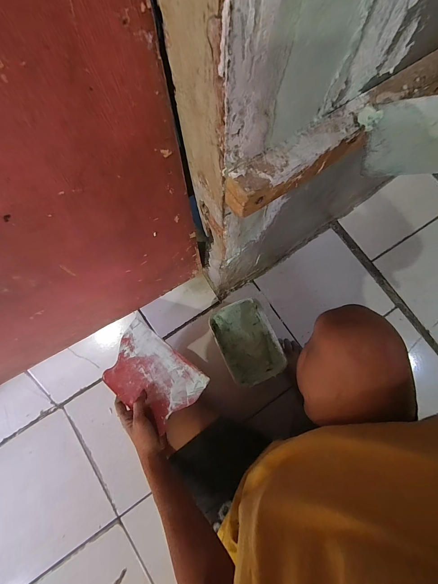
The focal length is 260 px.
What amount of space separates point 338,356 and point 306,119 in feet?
0.817

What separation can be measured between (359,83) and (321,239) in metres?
0.581

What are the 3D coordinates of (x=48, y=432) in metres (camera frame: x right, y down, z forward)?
(-0.433, 0.355, 0.651)

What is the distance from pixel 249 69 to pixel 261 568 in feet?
1.229

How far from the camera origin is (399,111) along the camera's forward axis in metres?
0.202

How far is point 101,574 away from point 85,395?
395mm

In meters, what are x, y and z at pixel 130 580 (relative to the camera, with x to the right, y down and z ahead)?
(-0.203, 0.659, 0.587)

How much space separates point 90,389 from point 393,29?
0.816 m

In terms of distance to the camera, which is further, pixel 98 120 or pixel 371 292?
pixel 371 292

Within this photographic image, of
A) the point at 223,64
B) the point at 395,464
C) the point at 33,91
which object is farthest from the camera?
the point at 395,464

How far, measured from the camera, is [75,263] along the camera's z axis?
1.114ft

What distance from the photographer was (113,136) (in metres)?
0.209

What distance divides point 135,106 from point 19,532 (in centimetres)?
94.0

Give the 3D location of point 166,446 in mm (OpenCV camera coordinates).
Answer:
(-99, 292, 487)

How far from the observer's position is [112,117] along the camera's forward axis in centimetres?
19.5

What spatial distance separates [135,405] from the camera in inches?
19.34

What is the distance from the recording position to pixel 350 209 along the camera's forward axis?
2.564 feet

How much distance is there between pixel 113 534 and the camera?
608 millimetres

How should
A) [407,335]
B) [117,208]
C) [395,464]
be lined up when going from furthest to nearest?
[407,335] → [117,208] → [395,464]

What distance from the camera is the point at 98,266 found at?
1.234 feet

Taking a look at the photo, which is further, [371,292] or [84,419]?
[371,292]

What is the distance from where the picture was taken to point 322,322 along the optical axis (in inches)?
13.33

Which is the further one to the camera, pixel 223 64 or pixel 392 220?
pixel 392 220
